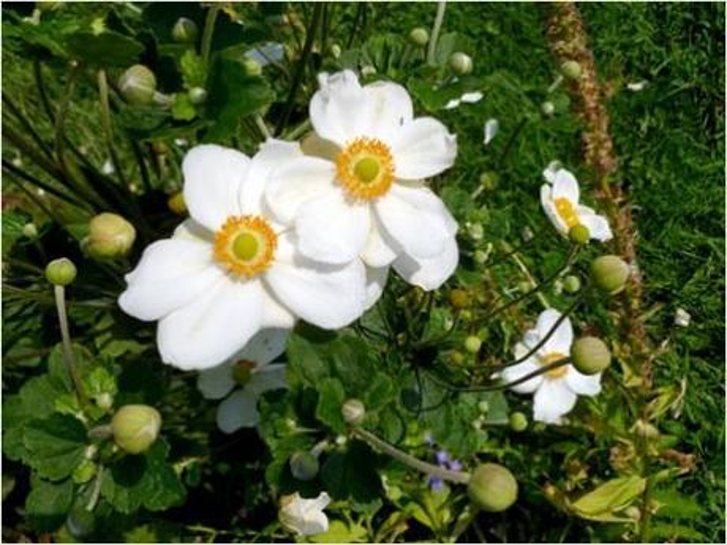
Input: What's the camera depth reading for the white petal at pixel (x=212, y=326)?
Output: 42.0 centimeters.
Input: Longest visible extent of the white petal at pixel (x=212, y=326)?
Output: 3.3 centimeters.
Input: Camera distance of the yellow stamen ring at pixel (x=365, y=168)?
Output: 43.2 centimeters.
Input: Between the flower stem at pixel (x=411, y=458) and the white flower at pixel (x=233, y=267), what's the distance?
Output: 7.4 centimeters.
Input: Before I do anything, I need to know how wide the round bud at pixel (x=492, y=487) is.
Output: 1.3 centimeters.
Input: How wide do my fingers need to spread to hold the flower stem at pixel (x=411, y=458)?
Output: 0.3 centimeters.
